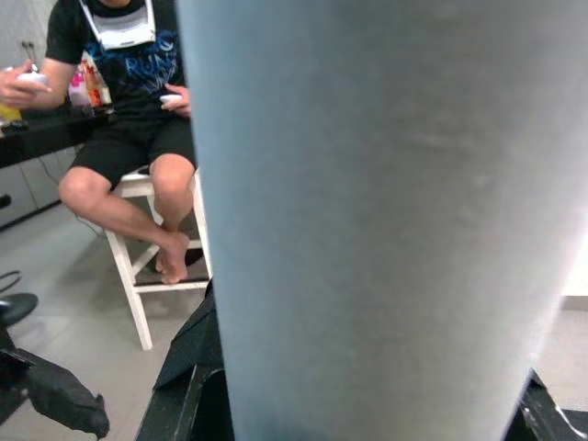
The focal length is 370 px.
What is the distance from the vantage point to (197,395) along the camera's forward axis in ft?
0.198

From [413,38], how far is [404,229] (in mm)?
20

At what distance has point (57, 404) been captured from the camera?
0.188m

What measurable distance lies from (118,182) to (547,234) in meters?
1.103

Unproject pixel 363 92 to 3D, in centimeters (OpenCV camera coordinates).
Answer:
(0.7, -1.3, 3.9)

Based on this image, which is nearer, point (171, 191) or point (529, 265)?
point (529, 265)

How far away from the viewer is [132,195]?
3.413 ft

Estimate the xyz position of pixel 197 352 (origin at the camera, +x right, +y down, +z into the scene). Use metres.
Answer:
(-0.017, 0.024, 0.066)

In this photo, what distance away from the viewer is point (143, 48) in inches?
39.13

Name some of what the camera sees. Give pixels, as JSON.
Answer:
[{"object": "white stool", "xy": [138, 266]}, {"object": "person", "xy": [128, 120]}]

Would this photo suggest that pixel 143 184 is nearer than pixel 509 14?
No

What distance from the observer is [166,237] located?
3.725ft

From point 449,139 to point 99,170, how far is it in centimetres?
107.4

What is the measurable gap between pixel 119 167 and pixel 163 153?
12.2 centimetres

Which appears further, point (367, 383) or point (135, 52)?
point (135, 52)

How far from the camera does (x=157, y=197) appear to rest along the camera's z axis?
102.7cm

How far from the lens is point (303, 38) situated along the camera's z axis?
0.125ft

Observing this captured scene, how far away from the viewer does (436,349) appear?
51mm
